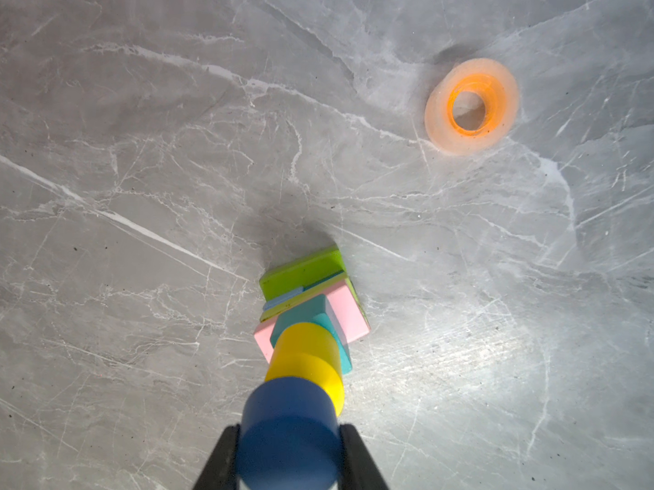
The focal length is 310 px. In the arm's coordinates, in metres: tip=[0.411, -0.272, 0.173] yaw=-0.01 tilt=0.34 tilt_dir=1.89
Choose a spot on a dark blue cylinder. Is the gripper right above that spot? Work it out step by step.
Dark blue cylinder: at (289, 447)
Where the gripper would land: (286, 445)
Error right in the image ≈ 0.002 m
Error up in the image ≈ 0.008 m
Image right, in the arm's axes = (cos(yaw), sin(yaw)) = (cos(-0.01), sin(-0.01)) = (1.000, -0.010)
Image up, in the arm's axes = (-sin(yaw), cos(yaw)) = (0.010, 1.000)
Move = error right * image right + error up * image up = 0.002 * (1.000, -0.010) + 0.008 * (0.010, 1.000) = (0.002, 0.008) m
Goal = tip + move = (0.411, -0.272) + (0.002, 0.008) = (0.413, -0.264) m
Distance to move = sqrt(0.002^2 + 0.008^2) = 0.008 m
Lined up (within 0.02 m)? 0.008 < 0.02, so yes
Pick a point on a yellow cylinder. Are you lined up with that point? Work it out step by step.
Yellow cylinder: at (308, 360)
Where the gripper would land: (286, 445)
Error right in the image ≈ 0.006 m
Error up in the image ≈ 0.019 m
Image right, in the arm's axes = (cos(yaw), sin(yaw)) = (cos(-0.01), sin(-0.01)) = (1.000, -0.010)
Image up, in the arm's axes = (-sin(yaw), cos(yaw)) = (0.010, 1.000)
Move = error right * image right + error up * image up = 0.006 * (1.000, -0.010) + 0.019 * (0.010, 1.000) = (0.006, 0.019) m
Goal = tip + move = (0.411, -0.272) + (0.006, 0.019) = (0.417, -0.253) m
Distance to move = sqrt(0.006^2 + 0.019^2) = 0.01992 m
Lined up (within 0.02 m)? 0.01992 < 0.02, so yes
